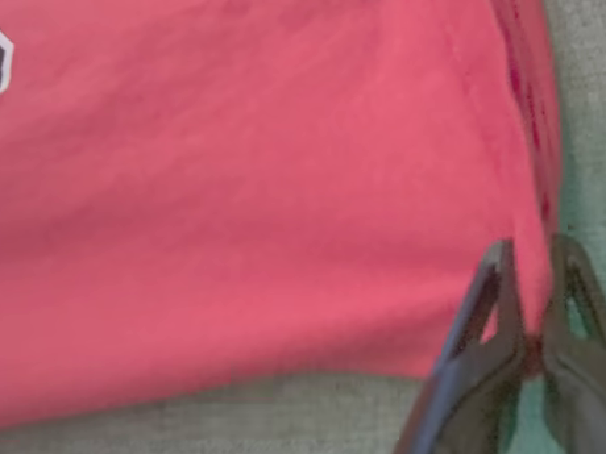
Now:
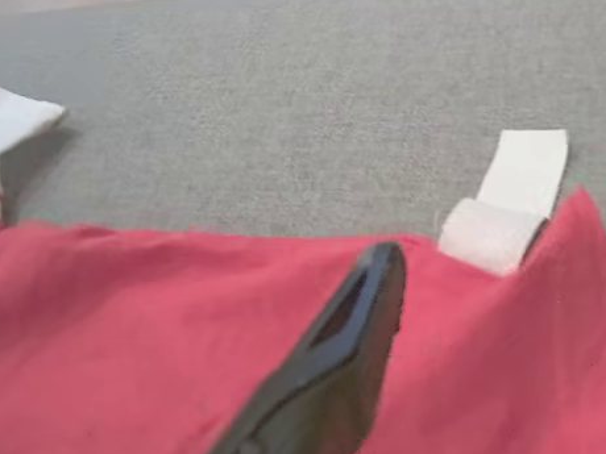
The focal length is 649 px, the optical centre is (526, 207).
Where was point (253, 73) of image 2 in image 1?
out of view
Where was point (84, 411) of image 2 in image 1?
out of view
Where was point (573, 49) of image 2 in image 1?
out of view
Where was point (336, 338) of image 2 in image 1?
on the gripper
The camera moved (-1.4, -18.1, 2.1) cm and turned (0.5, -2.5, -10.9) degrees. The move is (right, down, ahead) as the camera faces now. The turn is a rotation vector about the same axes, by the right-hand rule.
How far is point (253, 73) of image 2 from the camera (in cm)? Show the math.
Same point in image 1: out of view, so can't triangulate
Estimated depth ~ 27.2 cm
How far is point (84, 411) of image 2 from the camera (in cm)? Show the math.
Same point in image 1: out of view, so can't triangulate
Estimated depth ~ 18.6 cm
